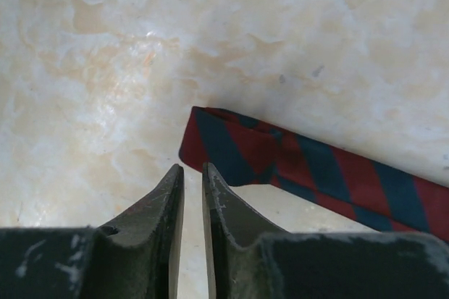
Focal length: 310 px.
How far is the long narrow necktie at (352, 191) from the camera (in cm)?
22.4
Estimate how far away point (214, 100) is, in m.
0.242
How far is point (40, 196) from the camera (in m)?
0.283
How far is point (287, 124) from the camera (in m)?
0.231
